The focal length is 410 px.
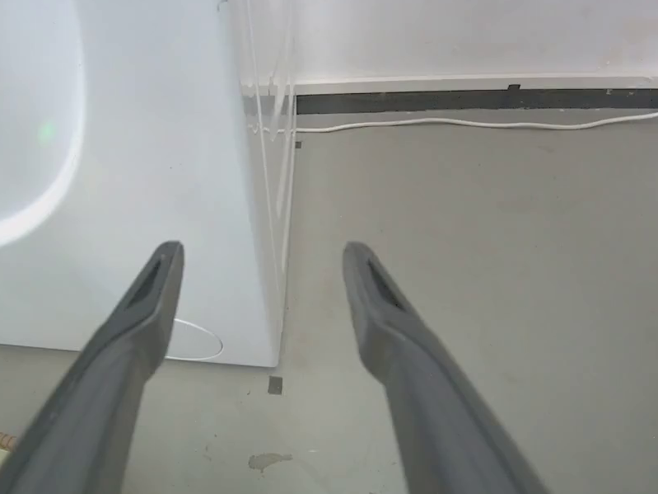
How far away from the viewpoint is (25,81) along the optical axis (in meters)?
0.195

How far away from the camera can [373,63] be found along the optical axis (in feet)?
2.418

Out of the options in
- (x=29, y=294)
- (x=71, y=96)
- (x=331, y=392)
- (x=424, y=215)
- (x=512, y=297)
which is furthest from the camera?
(x=424, y=215)

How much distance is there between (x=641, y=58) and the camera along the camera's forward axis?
737mm

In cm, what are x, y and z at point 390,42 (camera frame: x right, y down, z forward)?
(10.5, -35.2, 70.9)

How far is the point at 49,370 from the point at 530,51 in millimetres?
881

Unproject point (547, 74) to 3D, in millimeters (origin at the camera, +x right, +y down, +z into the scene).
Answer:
(370, -297, 749)

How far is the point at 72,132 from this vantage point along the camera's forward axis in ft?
0.705

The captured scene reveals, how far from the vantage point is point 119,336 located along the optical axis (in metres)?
0.073

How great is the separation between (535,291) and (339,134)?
0.411m

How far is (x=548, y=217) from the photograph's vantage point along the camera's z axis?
2.149 ft

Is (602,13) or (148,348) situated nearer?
(148,348)

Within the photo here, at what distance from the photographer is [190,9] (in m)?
0.155

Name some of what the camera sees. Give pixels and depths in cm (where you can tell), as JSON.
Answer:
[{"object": "white cable", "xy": [468, 122]}, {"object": "washing machine", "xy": [122, 144], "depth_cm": 20.8}]

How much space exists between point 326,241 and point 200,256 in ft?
1.122

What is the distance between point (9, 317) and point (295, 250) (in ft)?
1.240

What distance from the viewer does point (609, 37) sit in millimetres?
705

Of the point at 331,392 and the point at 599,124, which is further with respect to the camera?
the point at 599,124
